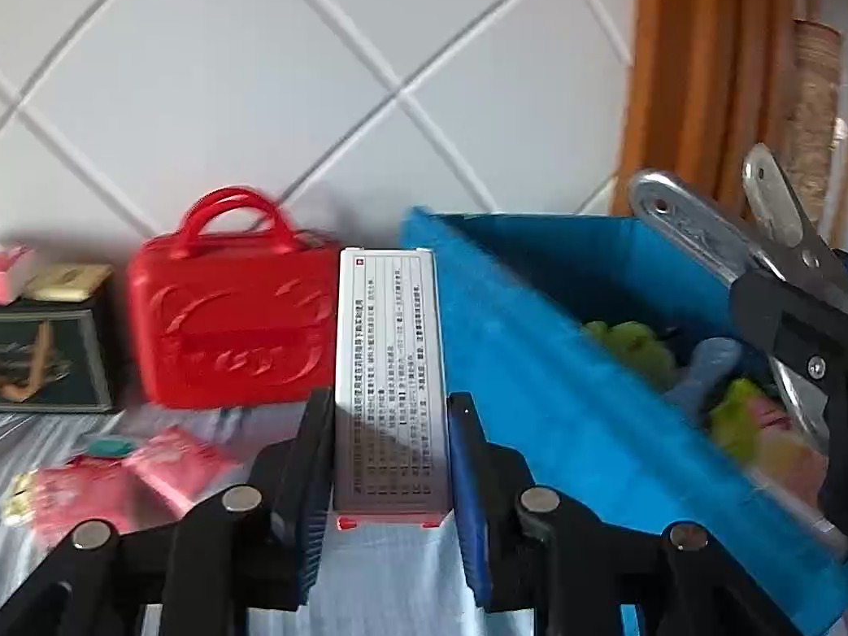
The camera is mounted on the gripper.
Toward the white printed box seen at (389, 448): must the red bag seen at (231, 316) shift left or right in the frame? right
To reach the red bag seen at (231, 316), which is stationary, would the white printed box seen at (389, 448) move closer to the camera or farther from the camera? farther
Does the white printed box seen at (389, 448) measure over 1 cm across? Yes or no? yes
